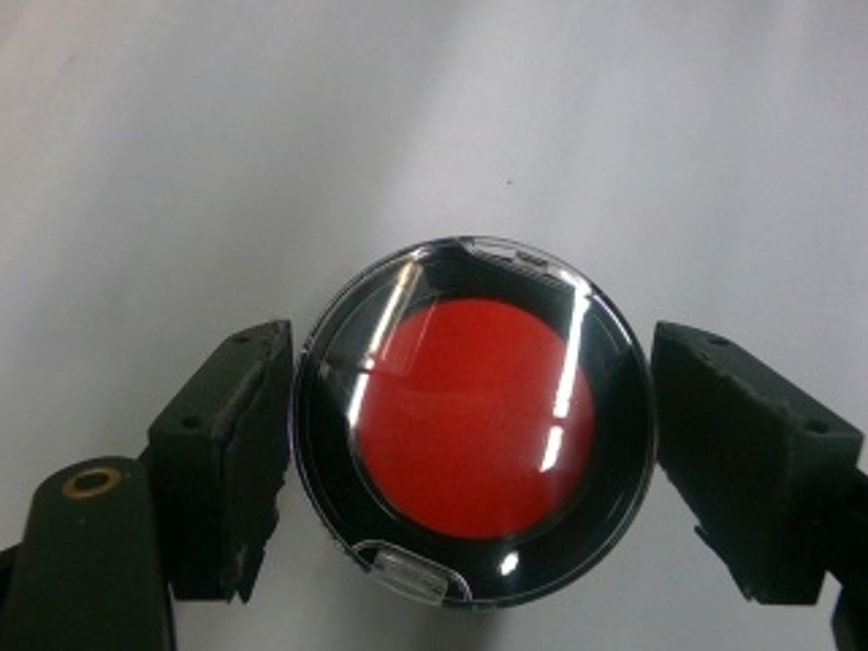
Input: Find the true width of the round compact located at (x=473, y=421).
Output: 5.2 cm
